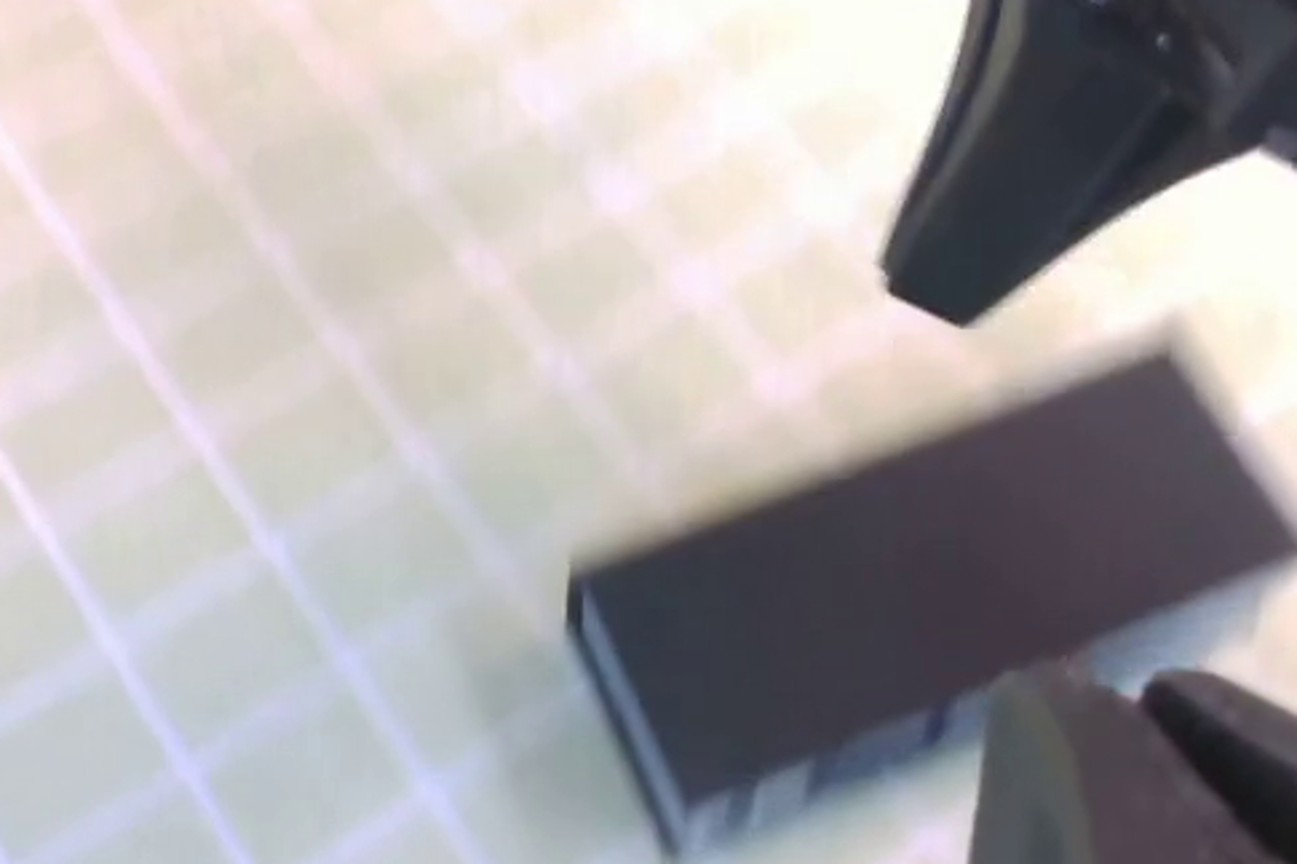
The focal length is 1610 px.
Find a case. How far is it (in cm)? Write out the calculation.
Location: (939, 581)
Endpoints: (611, 722), (1254, 464)
Span in the image = √((1254 − 611)² + (722 − 464)²) = 693 px
True span ≈ 16.2 cm
Depth = focal length × true span / span in the image = 1610 × 16.2 / 693 = 37.6 cm
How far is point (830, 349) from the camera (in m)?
0.442
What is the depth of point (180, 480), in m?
0.430
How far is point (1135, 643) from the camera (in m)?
0.374
